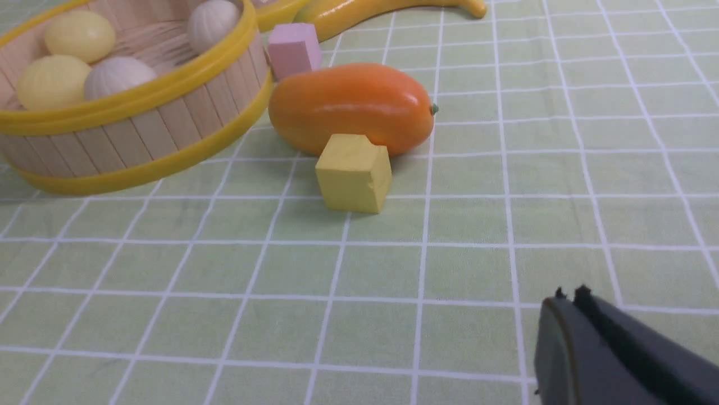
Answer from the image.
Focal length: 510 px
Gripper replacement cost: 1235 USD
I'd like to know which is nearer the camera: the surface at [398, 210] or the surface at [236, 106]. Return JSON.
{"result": "surface at [398, 210]"}
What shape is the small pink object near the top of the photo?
A cube
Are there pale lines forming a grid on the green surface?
Yes, pale lines form a grid across the green surface.
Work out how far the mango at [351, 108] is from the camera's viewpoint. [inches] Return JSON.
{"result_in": 12.5}
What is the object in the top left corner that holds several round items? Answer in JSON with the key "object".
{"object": "basket"}
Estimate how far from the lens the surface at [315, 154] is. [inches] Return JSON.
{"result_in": 13.8}
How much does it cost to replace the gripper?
1235 USD
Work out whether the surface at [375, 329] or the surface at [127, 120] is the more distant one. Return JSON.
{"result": "surface at [127, 120]"}
